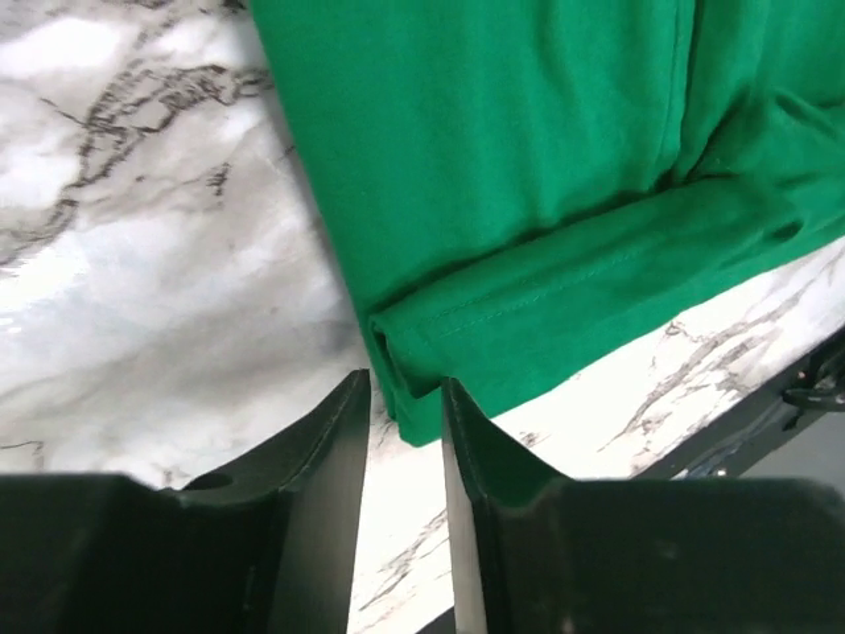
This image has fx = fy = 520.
In this picture, the solid dark green soft-fabric t-shirt located at (544, 175) is left of the gripper or right? Use a full sentence. -> Horizontally, the solid dark green soft-fabric t-shirt located at (544, 175) is offset from the gripper to the right.
How much reach is still needed along the approach axis to get level with the solid dark green soft-fabric t-shirt located at (544, 175)? A rough figure will do. Use a full sentence. -> Measured along the approach axis, the fingertips are short of the solid dark green soft-fabric t-shirt located at (544, 175) by 2 inches.
